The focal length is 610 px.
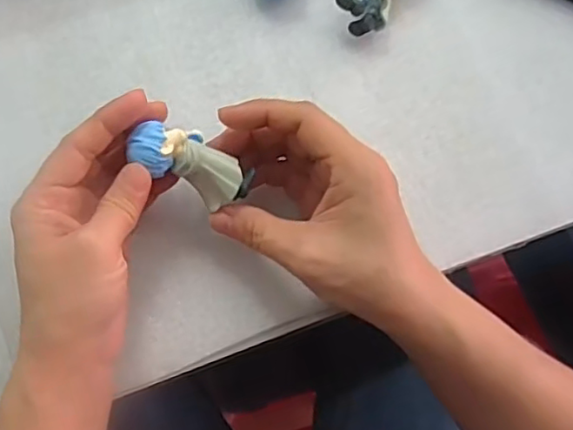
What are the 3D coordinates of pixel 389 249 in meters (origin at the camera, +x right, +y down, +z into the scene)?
(0.044, 0.015, 0.286)

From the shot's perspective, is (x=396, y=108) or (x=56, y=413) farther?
(x=396, y=108)

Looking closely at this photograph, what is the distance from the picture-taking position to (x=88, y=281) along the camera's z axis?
24.7 centimetres

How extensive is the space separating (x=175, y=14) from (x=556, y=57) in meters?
0.226

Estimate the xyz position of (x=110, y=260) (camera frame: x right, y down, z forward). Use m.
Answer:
(-0.076, 0.020, 0.256)

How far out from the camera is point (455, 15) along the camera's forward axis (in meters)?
0.385

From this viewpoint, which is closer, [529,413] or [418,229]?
[529,413]

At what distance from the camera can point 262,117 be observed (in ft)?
0.949

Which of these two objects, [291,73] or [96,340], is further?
[291,73]

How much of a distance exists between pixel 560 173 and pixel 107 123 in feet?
0.829

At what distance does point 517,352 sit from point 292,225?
122 mm

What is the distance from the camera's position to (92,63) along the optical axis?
344 mm

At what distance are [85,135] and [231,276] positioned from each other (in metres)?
0.107

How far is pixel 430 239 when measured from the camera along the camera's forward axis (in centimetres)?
35.3

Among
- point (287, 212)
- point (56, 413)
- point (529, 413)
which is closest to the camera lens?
point (56, 413)

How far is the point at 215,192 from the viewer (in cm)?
29.9

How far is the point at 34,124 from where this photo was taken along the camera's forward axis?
1.075 feet

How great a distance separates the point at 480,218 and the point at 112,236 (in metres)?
0.204

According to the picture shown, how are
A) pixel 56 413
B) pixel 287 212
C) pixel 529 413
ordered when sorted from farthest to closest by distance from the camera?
pixel 287 212, pixel 529 413, pixel 56 413

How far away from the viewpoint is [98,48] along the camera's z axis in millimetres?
347

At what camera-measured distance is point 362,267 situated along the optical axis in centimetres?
28.3

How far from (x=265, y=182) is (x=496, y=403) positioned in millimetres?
156

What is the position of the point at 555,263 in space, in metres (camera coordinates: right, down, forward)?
(0.223, 0.041, 0.571)
